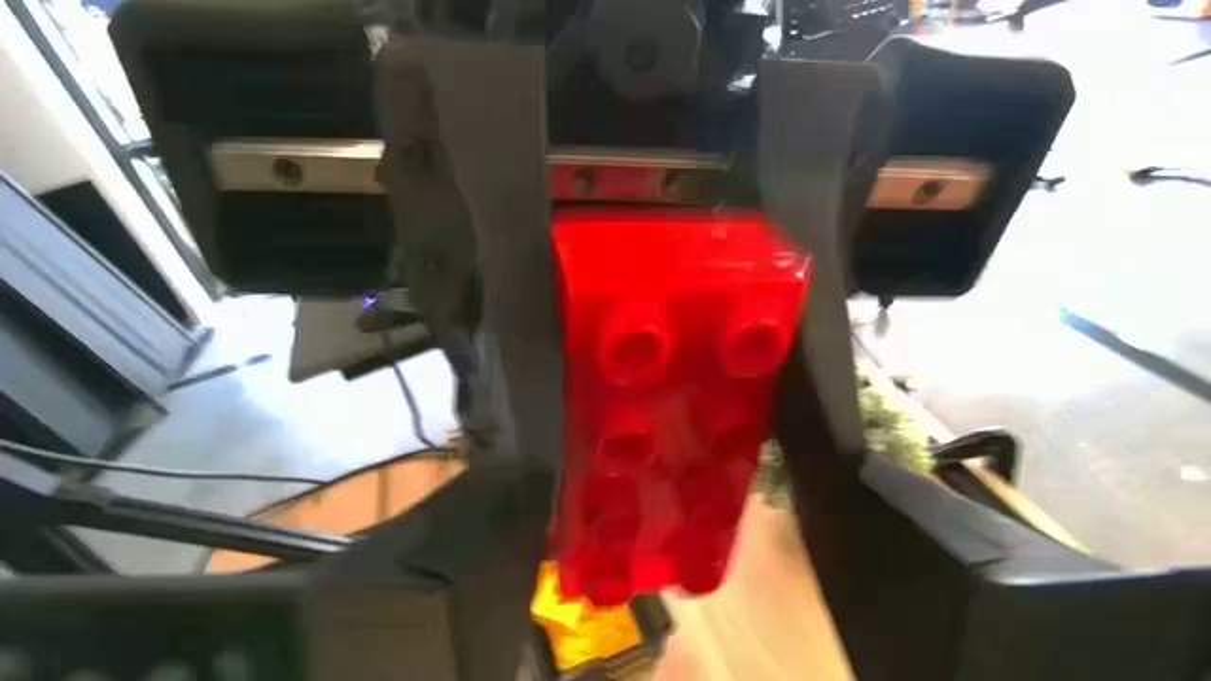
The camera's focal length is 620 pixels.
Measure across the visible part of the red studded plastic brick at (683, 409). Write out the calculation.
True size ~ 3.0 cm
Edges: (566, 409), (769, 409)
Size in the image = 769 - 566 = 203 px
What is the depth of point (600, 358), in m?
0.081
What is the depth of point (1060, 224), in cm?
246.8
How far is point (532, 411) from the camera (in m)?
0.087
